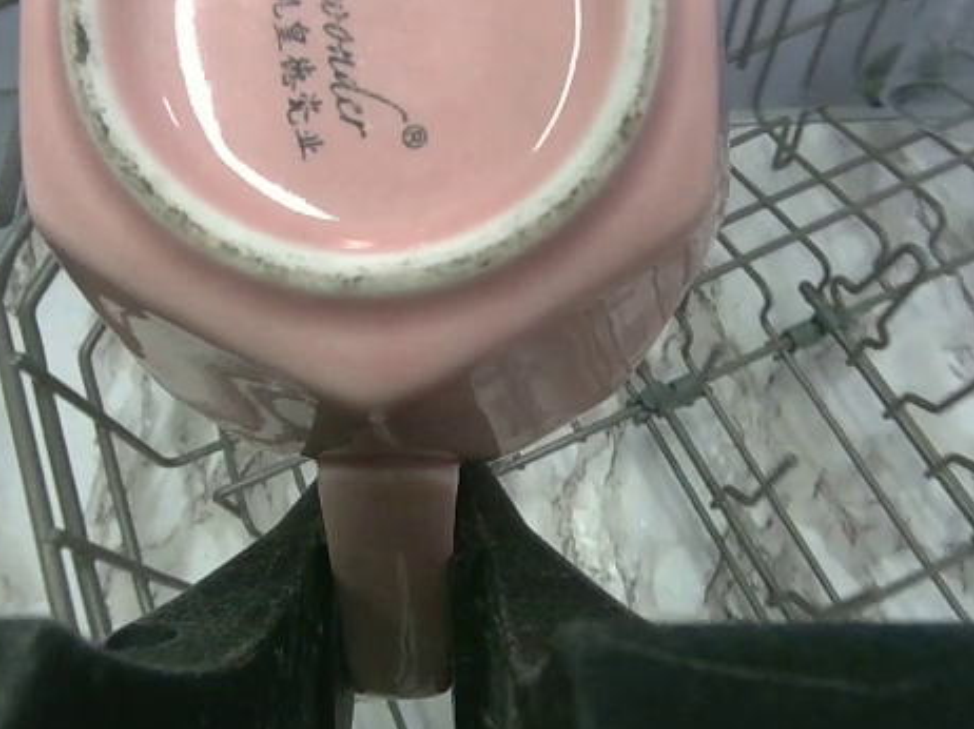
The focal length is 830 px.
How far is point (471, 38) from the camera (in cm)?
8.1
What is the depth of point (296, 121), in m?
0.080
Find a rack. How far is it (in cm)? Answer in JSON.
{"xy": [859, 430], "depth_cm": 38.0}
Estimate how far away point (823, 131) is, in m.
0.436
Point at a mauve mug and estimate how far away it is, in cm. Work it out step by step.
Position in the image: (378, 146)
Edges: (74, 278), (690, 278)
Apparent size = 690 − 74 = 616 px
Physical size ≈ 6.5 cm
Distance = focal length × physical size / apparent size = 830 × 6.5 / 616 = 8.8 cm
